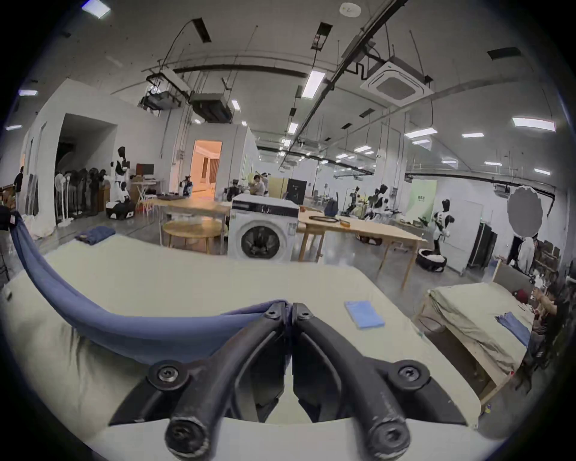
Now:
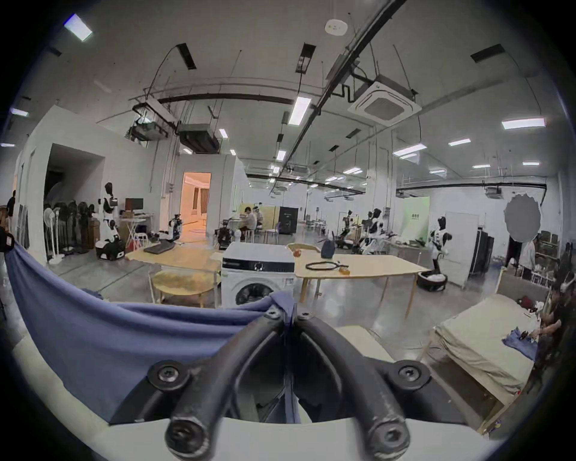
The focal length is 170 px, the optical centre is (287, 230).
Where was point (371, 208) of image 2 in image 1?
[378, 185]
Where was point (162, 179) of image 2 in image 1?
[173, 146]
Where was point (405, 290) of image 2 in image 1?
[403, 264]
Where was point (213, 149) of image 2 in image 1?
[225, 118]
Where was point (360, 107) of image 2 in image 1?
[372, 84]
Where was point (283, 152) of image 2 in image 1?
[295, 125]
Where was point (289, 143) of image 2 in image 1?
[302, 116]
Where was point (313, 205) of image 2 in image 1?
[322, 182]
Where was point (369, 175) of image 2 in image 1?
[379, 154]
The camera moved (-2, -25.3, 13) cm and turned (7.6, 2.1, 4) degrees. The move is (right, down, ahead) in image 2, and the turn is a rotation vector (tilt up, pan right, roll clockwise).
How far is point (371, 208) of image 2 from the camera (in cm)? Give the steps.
In image 1: (378, 185)
Lens distortion: too large to triangulate
Estimated depth ≈ 611.2 cm
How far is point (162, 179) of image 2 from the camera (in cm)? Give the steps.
In image 1: (173, 146)
Lens distortion: too large to triangulate
Estimated depth ≈ 464.8 cm
